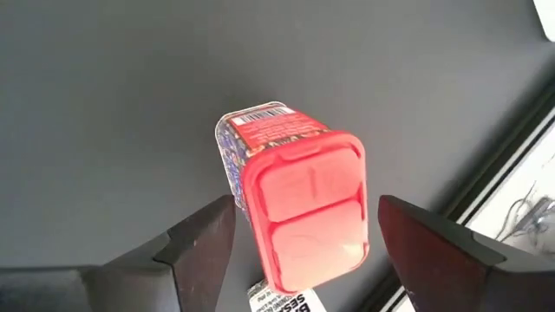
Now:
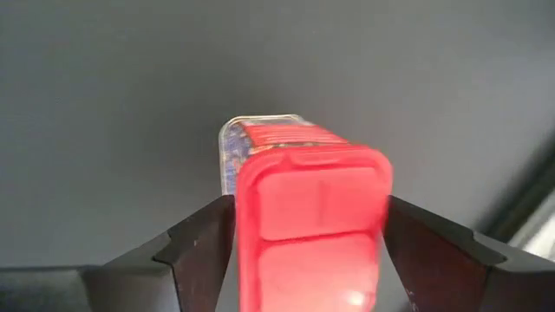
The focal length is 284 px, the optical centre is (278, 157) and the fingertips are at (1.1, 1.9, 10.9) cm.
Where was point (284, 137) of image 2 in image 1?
[272, 134]
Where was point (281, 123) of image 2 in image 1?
[266, 116]
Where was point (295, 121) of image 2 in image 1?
[278, 111]
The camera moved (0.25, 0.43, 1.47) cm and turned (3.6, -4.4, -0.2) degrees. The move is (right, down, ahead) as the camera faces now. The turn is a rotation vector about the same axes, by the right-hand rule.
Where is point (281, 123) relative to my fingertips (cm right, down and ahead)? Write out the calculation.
Same point in image 1: (266, 116)
Lens distortion: small
Without the rotation = (266, 116) rotated by (-3.6, 4.4, 0.2) degrees = (288, 134)
Shift in y = 134 − 123 = 11 px
Pixels from centre = 134 − 157 = -23 px
Depth = (focal length × move down − pixels from centre × move ahead) ÷ shift = (284 × 0.43 − (-23) × 1.47) ÷ 11 = (122.12 − (-33.81)) ÷ 11 = 155.93 ÷ 11 = 14.2 cm
Right of the camera = (x − centre x) × depth ÷ focal length = (281 − 278) × 14.2 ÷ 284 = 0.1 cm
Down from the camera = (y − centre y) × depth ÷ focal length = (123 − 157) × 14.2 ÷ 284 = -1.7 cm
Offset = (right, down, depth) − fingertips = (0.1, -1.7, 14.2) − (1.1, 1.9, 10.9) = (-1.0, -3.6, 3.3) cm
Between the fingers? no
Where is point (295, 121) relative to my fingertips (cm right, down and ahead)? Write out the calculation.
Same point in image 1: (278, 111)
Lens distortion: small
Without the rotation = (278, 111) rotated by (-3.6, 4.4, 0.2) degrees = (300, 129)
Shift in y = 129 − 121 = 8 px, too small to triangulate
Estimated depth ≈ 14.7 cm
Right of the camera = (x − centre x) × depth ÷ focal length = (295 − 278) × 14.7 ÷ 284 = 0.9 cm
Down from the camera = (y − centre y) × depth ÷ focal length = (121 − 157) × 14.7 ÷ 284 = -1.9 cm
Offset = (right, down, depth) − fingertips = (0.9, -1.9, 14.7) − (1.1, 1.9, 10.9) = (-0.2, -3.8, 3.8) cm
Between the fingers? no
